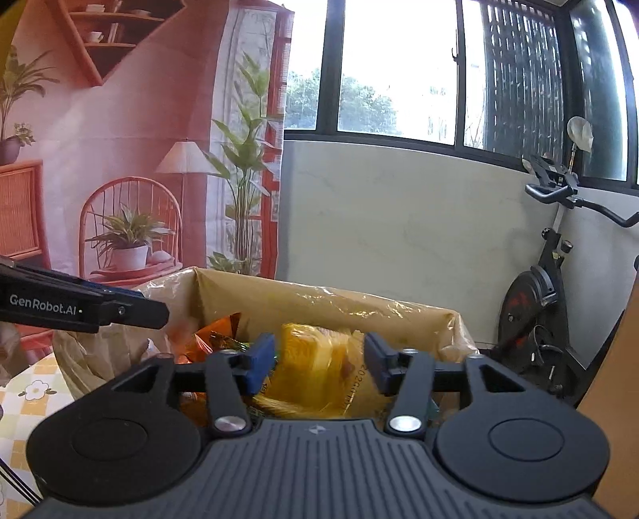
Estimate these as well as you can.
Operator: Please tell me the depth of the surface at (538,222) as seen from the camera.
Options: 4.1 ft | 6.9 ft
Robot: 4.1 ft
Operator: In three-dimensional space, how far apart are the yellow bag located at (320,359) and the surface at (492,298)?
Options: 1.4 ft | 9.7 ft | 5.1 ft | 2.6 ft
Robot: 5.1 ft
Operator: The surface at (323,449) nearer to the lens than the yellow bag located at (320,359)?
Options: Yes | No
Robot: Yes
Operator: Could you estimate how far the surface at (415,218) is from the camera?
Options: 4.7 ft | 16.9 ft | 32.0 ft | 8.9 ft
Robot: 4.7 ft
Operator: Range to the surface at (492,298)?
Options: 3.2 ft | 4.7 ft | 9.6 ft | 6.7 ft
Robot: 4.7 ft
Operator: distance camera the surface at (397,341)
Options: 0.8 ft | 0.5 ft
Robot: 0.8 ft
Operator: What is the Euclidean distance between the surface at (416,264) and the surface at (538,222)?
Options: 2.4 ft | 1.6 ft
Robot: 2.4 ft
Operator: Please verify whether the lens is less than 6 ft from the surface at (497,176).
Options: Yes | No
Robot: Yes
